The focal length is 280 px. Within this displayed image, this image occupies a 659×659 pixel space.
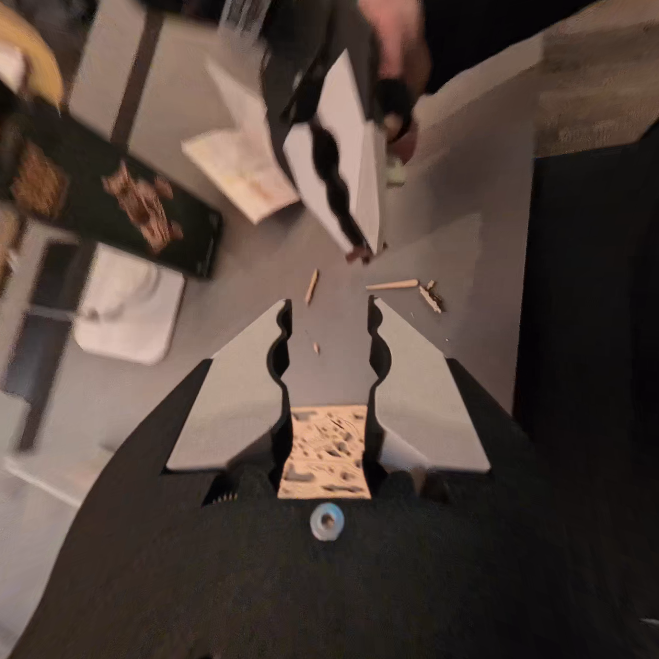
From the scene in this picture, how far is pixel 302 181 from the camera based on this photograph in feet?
0.591

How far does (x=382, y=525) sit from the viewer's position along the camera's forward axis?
0.159ft

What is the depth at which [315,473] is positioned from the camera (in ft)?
0.914

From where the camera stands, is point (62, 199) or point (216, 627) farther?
point (62, 199)

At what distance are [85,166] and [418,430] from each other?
1.094ft

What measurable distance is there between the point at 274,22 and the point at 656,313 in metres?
0.336

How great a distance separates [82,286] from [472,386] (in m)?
0.543

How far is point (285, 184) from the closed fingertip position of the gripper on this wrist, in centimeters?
24.8

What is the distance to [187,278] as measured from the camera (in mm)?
369

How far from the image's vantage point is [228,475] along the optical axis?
6.3cm

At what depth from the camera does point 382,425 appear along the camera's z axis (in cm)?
7.0

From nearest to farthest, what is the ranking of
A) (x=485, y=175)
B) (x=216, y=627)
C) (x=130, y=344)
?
(x=216, y=627)
(x=485, y=175)
(x=130, y=344)

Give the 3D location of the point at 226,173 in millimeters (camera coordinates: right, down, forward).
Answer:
(-124, -187, 332)

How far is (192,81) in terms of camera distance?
433 millimetres

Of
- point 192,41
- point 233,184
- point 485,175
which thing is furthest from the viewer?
point 192,41

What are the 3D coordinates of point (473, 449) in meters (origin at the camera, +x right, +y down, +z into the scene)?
(0.034, 0.028, 0.065)

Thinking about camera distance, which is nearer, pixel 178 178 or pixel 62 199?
pixel 62 199

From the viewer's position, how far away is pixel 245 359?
0.092 meters

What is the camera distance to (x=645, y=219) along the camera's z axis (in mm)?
242

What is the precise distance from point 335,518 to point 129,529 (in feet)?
0.126

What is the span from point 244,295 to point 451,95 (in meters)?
0.328

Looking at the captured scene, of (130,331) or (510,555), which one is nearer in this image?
(510,555)

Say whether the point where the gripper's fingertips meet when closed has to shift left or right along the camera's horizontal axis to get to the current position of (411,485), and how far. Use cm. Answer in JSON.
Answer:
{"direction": "right", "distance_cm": 1.7}

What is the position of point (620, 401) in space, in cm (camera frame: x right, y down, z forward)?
(23.6, 5.9, 22.4)

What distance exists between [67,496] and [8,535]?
28.8 cm

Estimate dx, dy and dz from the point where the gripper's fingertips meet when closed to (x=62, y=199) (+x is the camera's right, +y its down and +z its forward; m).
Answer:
(-0.222, -0.092, 0.078)

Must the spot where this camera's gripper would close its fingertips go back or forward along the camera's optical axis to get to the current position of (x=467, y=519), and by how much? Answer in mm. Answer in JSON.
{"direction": "back", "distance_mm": 102}
